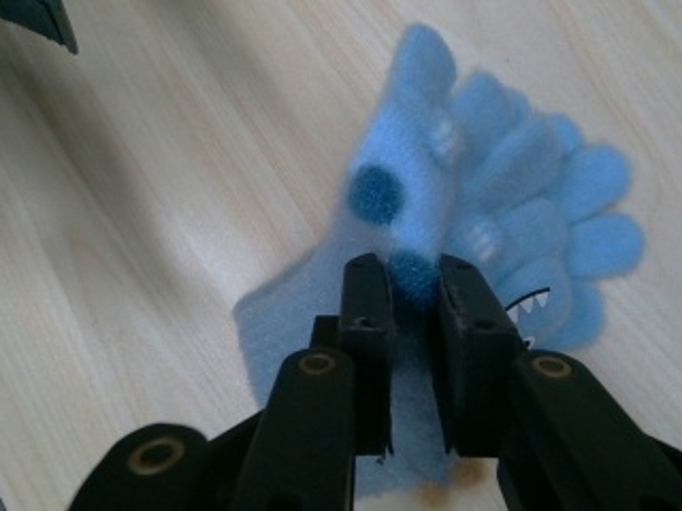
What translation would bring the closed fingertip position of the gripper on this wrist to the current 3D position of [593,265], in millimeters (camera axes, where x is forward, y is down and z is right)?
(34, -3, 68)

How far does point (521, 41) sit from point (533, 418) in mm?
151

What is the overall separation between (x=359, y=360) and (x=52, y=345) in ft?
0.50

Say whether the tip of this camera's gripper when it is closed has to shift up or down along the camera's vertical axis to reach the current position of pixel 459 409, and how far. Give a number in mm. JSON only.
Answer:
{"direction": "down", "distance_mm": 18}

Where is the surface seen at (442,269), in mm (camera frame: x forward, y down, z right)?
(90, 3, 20)

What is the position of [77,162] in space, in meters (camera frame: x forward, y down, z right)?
(0.184, -0.036, -0.103)

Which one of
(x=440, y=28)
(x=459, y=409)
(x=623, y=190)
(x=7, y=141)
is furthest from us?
(x=7, y=141)

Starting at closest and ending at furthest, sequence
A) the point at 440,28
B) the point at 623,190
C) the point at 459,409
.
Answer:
1. the point at 459,409
2. the point at 623,190
3. the point at 440,28

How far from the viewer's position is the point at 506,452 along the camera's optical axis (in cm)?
6.9

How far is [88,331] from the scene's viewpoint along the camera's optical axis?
17.4cm

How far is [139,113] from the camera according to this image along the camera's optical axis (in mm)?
183

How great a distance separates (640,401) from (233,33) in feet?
0.65

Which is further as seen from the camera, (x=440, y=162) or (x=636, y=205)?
(x=636, y=205)

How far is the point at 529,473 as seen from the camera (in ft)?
0.20

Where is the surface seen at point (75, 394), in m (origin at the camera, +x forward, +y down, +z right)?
(0.172, 0.051, -0.096)

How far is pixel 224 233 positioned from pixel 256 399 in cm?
6.0

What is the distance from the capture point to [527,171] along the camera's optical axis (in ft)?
0.41

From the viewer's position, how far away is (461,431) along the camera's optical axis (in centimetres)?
7.2

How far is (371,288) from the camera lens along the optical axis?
3.28 inches

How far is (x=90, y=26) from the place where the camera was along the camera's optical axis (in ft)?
0.63

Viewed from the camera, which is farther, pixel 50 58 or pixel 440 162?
pixel 50 58

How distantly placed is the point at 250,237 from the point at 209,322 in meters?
0.03

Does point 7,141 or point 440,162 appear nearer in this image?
point 440,162

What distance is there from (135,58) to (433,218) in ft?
0.52

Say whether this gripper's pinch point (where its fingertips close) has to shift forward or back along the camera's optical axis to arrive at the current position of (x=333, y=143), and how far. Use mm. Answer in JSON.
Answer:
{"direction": "forward", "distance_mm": 58}

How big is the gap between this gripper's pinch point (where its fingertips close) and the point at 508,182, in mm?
39

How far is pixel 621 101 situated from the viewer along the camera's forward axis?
0.16m
